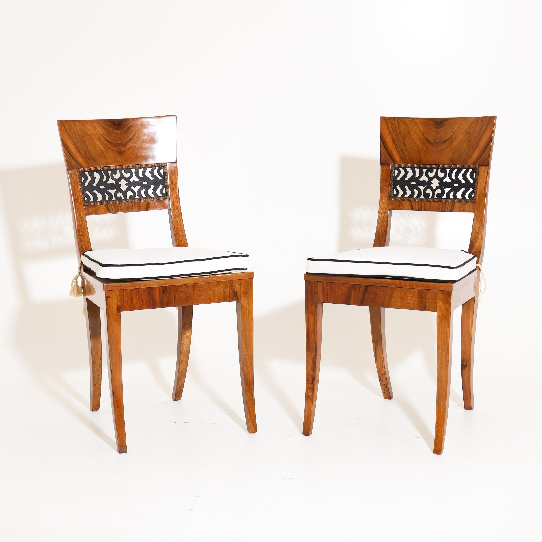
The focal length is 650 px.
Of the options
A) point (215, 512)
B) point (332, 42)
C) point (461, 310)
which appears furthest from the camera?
point (332, 42)

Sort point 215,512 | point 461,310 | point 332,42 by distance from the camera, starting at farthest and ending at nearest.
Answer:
point 332,42, point 461,310, point 215,512

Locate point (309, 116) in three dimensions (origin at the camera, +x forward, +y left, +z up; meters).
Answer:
(2.61, -0.16, 0.62)

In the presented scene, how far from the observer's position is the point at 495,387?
7.52ft

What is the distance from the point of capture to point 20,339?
2609mm

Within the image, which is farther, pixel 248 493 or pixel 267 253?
pixel 267 253

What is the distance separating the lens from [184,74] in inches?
102

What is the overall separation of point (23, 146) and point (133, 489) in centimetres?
154

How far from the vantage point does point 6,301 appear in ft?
8.52

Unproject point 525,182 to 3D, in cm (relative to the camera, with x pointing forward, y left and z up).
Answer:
(248, -98, 34)

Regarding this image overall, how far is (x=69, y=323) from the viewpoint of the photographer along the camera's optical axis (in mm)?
2664

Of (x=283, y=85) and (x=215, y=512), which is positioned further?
(x=283, y=85)

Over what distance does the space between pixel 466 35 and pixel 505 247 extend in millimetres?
829

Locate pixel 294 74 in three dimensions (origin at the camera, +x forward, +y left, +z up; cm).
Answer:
(260, -9, 79)

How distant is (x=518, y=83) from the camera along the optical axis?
246 centimetres

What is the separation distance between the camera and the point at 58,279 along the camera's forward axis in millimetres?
2627

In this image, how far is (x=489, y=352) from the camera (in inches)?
101

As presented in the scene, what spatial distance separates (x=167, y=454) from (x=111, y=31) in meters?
1.68

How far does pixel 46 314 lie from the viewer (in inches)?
104

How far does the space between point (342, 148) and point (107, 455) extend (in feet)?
4.88

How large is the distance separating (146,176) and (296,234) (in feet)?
2.61

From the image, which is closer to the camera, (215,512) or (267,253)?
(215,512)

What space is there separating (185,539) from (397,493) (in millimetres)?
508
